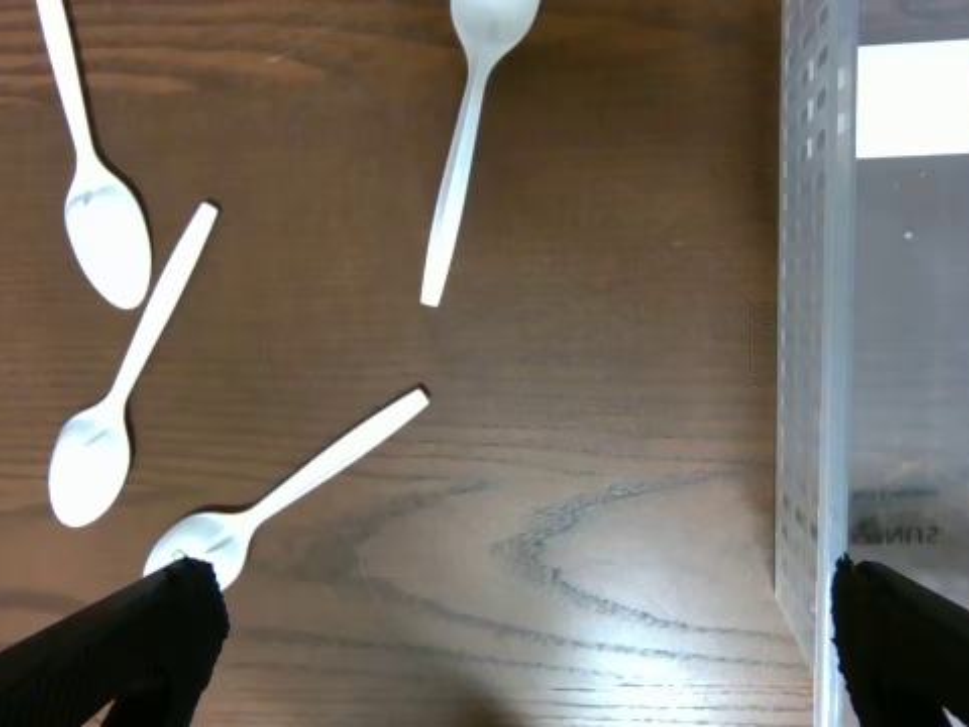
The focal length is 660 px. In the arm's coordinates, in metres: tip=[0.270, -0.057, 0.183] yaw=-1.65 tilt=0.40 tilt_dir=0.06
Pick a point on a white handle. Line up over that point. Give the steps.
White handle: pixel (184, 255)
Going straight down, the gripper lands at: (544, 416)
Offset right in the picture ≈ -0.163 m
Offset up in the picture ≈ 0.071 m
Picture right, in the arm's axes = (cos(yaw), sin(yaw)) = (cos(-1.65), sin(-1.65)) = (-0.079, -0.997)
Picture up, in the arm's axes = (-sin(yaw), cos(yaw)) = (0.997, -0.079)
Move = offset right × picture right + offset up × picture up = -0.163 × (-0.079, -0.997) + 0.071 × (0.997, -0.079) = (0.084, 0.157) m
Target = tip + move = (0.270, -0.057) + (0.084, 0.157) = (0.354, 0.100) m
Distance to move = √(0.084² + 0.157²) = 0.178 m
Lined up before moving (within 0.02 m)? 0.178 ≥ 0.02, so no
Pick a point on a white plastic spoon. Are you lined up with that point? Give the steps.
White plastic spoon: pixel (91, 451)
Going straight down, the gripper lands at: (544, 416)
Offset right in the picture ≈ -0.212 m
Offset up in the picture ≈ -0.020 m
Picture right, in the arm's axes = (cos(yaw), sin(yaw)) = (cos(-1.65), sin(-1.65)) = (-0.079, -0.997)
Picture up, in the arm's axes = (-sin(yaw), cos(yaw)) = (0.997, -0.079)
Move = offset right × picture right + offset up × picture up = -0.212 × (-0.079, -0.997) + (-0.020) × (0.997, -0.079) = (-0.003, 0.213) m
Target = tip + move = (0.270, -0.057) + (-0.003, 0.213) = (0.267, 0.156) m
Distance to move = √((-0.003)² + 0.213²) = 0.213 m
Lined up (within 0.02 m)? 0.213 ≥ 0.02, so no
